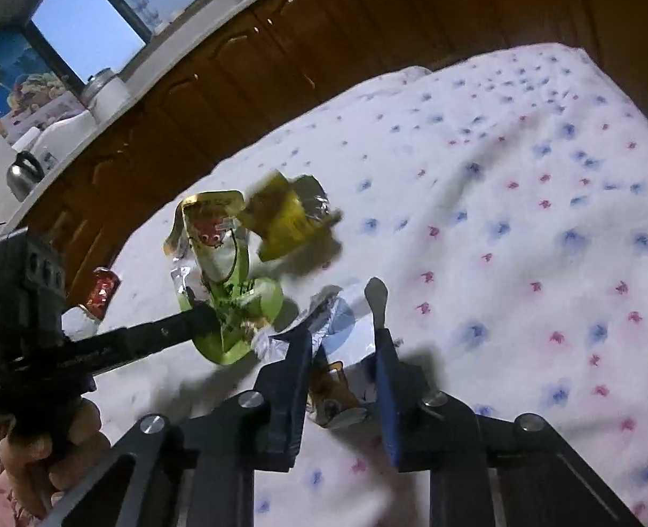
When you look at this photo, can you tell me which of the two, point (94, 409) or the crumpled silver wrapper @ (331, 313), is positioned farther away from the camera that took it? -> point (94, 409)
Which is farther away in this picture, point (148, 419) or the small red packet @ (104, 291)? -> small red packet @ (104, 291)
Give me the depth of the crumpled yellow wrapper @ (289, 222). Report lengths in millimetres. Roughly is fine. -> 218
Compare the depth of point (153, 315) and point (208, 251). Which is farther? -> point (153, 315)
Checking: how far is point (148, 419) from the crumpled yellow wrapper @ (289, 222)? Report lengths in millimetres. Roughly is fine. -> 164
